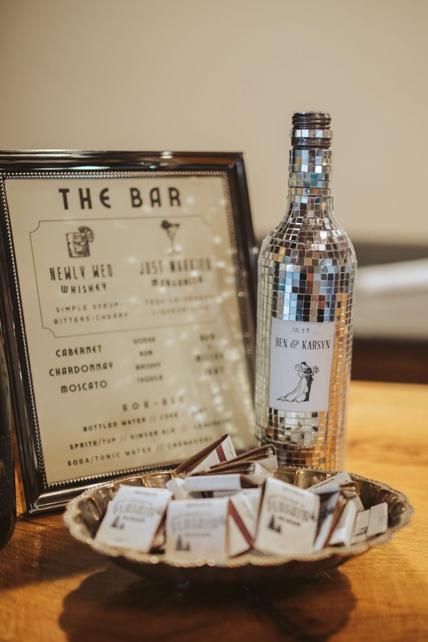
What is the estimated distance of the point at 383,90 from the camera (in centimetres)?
123

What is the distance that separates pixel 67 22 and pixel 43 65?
0.29 feet

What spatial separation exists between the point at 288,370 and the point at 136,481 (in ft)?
0.67

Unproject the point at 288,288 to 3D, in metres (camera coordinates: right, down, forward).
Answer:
(0.08, -0.04, 0.66)

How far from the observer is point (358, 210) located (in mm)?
1312

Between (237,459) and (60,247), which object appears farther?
(60,247)

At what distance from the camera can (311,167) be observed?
650 millimetres

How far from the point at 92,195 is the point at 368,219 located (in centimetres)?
79

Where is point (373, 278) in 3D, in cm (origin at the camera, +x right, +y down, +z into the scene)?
(38, -10, 140)

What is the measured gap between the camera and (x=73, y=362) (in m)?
0.70

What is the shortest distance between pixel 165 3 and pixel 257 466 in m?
0.94

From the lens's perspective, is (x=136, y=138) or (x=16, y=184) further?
(x=136, y=138)

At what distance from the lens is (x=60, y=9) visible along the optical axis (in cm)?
108

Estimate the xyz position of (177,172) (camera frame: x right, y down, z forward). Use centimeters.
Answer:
(-5, -20, 77)

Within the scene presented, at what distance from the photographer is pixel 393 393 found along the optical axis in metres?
1.13

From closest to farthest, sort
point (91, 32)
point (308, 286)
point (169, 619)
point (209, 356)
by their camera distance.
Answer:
point (169, 619), point (308, 286), point (209, 356), point (91, 32)

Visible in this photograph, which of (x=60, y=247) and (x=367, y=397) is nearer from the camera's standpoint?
(x=60, y=247)

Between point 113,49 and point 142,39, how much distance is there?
6 centimetres

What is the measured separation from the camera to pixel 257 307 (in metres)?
0.74

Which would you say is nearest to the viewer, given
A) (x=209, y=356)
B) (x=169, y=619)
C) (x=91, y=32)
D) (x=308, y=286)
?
(x=169, y=619)

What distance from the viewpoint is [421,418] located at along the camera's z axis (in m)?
1.00

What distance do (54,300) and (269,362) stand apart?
262 mm

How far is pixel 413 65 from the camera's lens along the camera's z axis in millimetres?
1213
